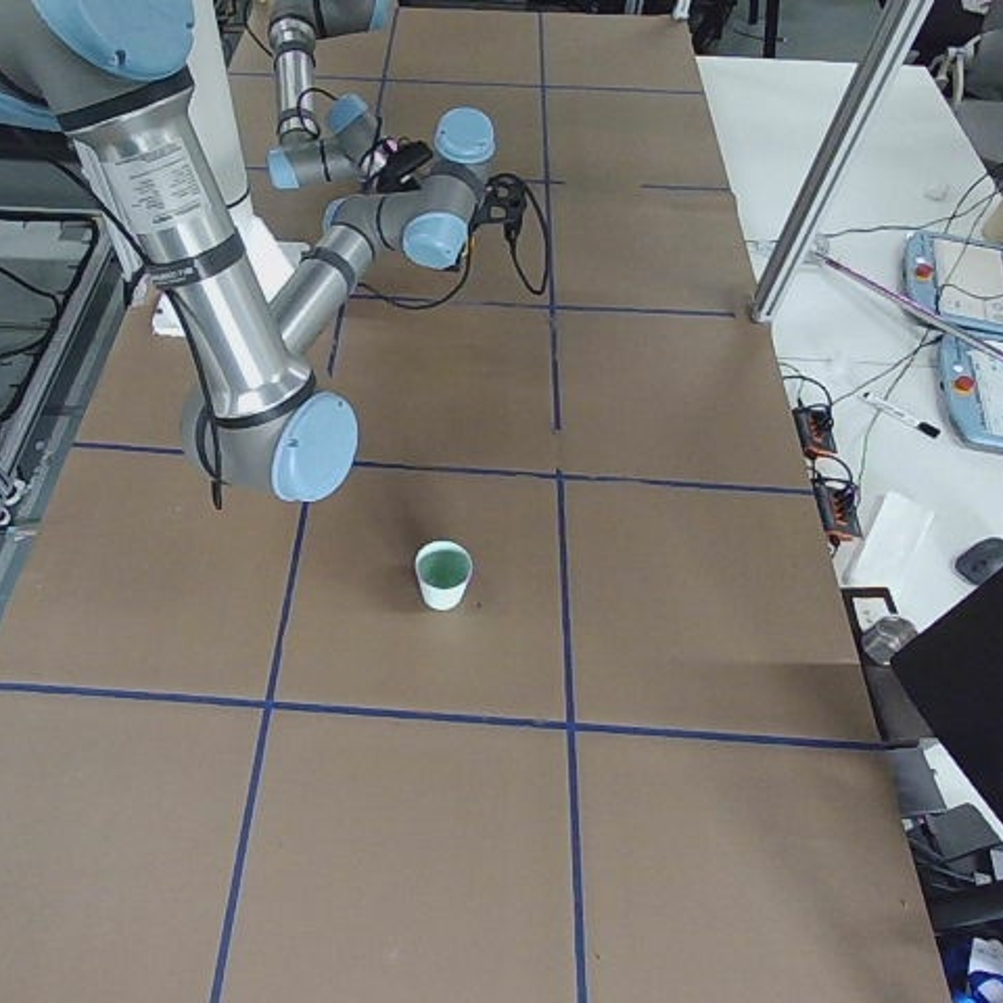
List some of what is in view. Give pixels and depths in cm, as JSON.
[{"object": "aluminium frame post", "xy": [897, 36], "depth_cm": 101.6}, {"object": "black laptop", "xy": [999, 684], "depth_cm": 83.0}, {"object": "black computer mouse", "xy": [985, 556], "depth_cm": 122.2}]
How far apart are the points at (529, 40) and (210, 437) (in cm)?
176.4
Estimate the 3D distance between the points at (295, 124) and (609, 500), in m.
0.903
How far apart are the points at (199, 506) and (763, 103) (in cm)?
187.9
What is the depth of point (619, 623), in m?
1.092
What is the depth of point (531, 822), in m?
0.940
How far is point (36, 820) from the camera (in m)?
0.942
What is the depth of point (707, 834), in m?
0.931
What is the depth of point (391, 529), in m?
1.183
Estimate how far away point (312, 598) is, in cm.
111.5
